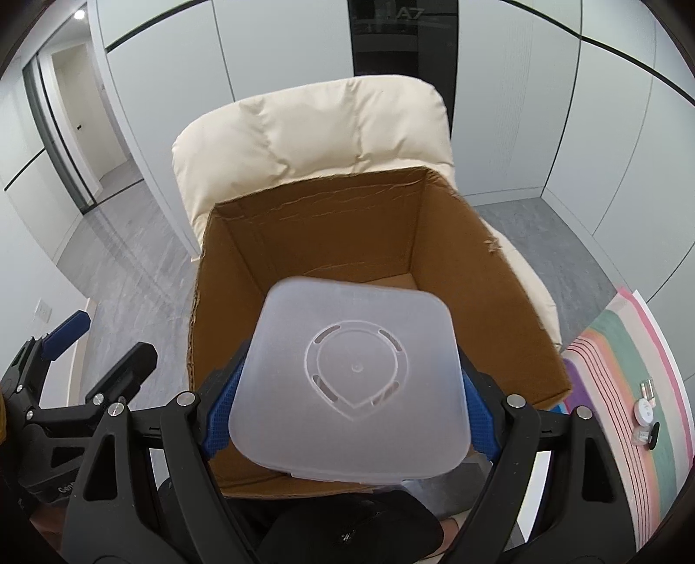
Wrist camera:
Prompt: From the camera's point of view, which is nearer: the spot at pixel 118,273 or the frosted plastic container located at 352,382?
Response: frosted plastic container located at 352,382

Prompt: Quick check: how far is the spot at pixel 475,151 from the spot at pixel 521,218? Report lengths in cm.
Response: 45.8

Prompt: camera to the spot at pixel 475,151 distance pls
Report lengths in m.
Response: 0.962

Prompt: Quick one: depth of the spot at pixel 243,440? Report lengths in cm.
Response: 7.4

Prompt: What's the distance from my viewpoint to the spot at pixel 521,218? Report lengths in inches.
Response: 45.2

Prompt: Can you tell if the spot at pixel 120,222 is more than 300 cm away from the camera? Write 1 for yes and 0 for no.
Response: 0

